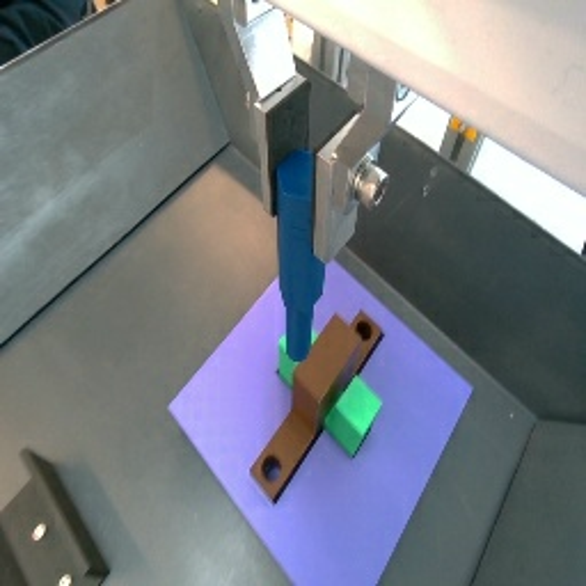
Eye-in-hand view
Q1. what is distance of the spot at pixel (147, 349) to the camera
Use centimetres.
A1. 45.8 cm

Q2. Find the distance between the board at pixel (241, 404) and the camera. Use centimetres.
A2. 37.3 cm

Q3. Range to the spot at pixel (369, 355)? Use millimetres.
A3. 402 mm

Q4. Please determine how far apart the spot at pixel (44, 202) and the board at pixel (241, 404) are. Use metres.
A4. 0.345 m

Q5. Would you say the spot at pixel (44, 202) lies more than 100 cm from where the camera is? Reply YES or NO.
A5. NO

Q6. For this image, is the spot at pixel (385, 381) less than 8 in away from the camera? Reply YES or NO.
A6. NO

